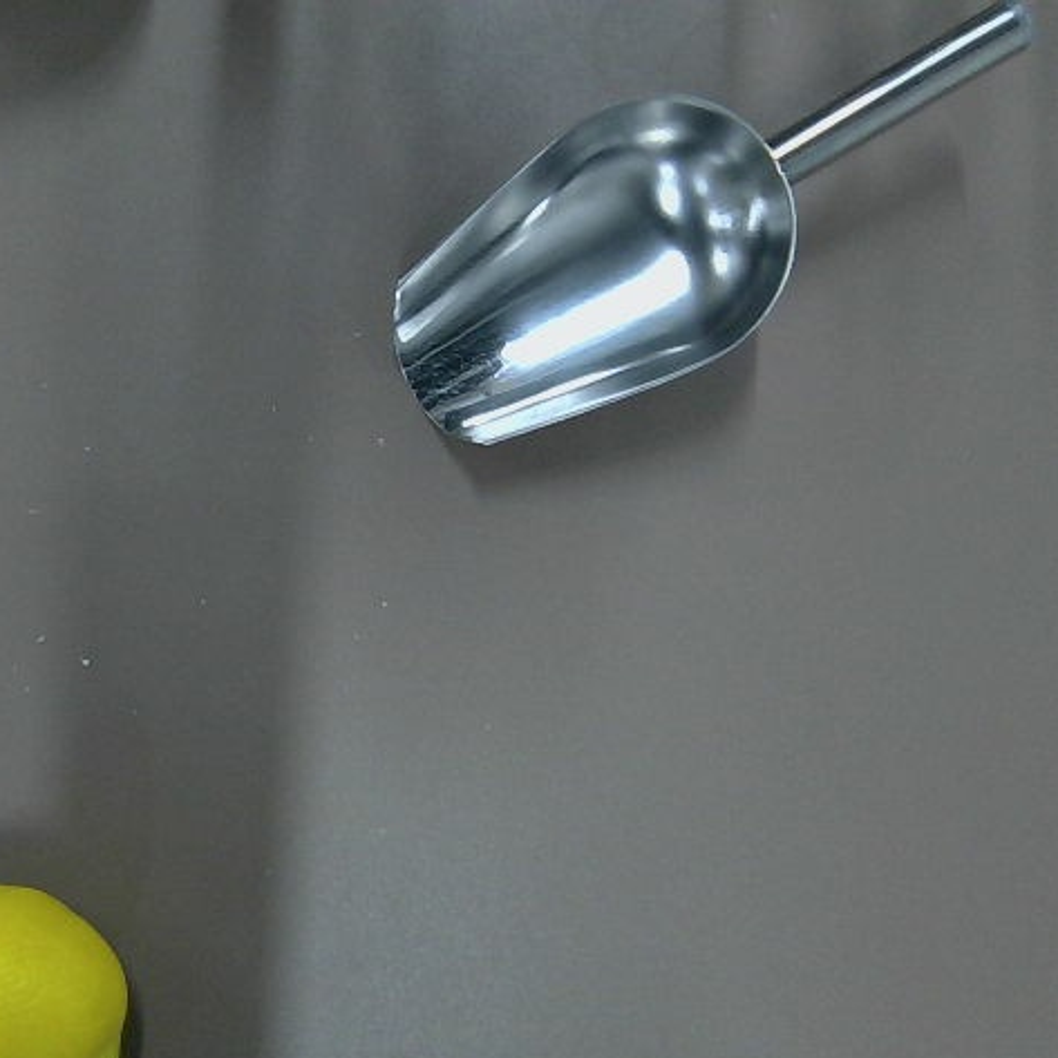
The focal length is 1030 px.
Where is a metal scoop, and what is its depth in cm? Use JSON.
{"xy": [631, 256], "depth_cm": 38.0}
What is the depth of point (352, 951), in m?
0.40
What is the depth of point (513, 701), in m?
0.40
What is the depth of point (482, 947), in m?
0.40
